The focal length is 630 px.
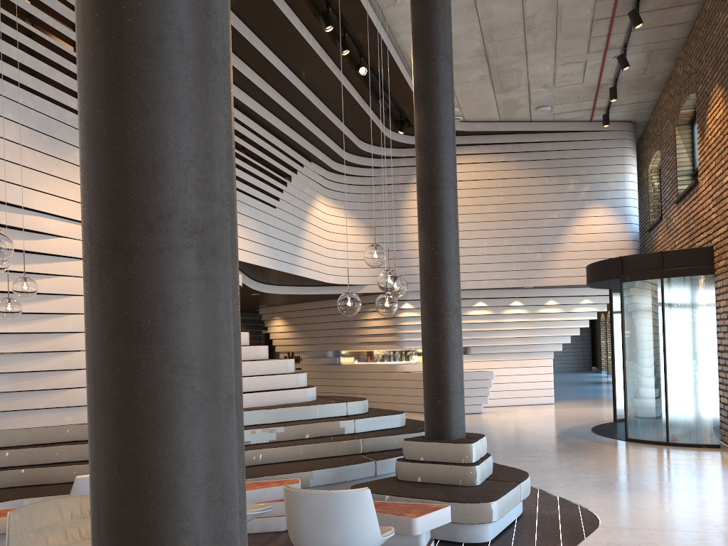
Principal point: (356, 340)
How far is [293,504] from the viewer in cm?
370

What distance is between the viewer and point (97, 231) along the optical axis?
1.43 metres

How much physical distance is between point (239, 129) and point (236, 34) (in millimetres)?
1666

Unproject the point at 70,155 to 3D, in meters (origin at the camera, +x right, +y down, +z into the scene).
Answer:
(-2.74, -1.78, 6.00)

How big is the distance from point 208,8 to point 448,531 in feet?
14.1

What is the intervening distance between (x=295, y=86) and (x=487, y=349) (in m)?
7.69

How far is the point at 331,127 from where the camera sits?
1152cm

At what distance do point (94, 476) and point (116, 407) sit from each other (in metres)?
0.19

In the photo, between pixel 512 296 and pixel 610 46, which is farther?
pixel 512 296

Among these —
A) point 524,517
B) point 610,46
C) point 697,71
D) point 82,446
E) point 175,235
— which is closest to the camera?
point 175,235

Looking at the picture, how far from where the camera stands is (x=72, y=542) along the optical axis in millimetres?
3589

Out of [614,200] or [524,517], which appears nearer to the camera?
[524,517]

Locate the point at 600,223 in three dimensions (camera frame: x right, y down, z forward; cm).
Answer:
(518, -249, 1333)

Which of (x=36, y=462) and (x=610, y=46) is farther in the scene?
(x=610, y=46)

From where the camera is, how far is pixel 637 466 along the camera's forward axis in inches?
300

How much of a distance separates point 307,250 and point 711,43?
706 centimetres

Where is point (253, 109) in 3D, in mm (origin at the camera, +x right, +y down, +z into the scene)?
(-1579, -3532, 9585)

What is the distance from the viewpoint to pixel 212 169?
149cm

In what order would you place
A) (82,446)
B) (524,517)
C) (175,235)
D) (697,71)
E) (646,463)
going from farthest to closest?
1. (697,71)
2. (646,463)
3. (82,446)
4. (524,517)
5. (175,235)

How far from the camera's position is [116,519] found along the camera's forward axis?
141cm

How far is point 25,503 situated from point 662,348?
814 cm

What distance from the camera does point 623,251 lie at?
13.3m

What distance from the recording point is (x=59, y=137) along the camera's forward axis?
587 cm
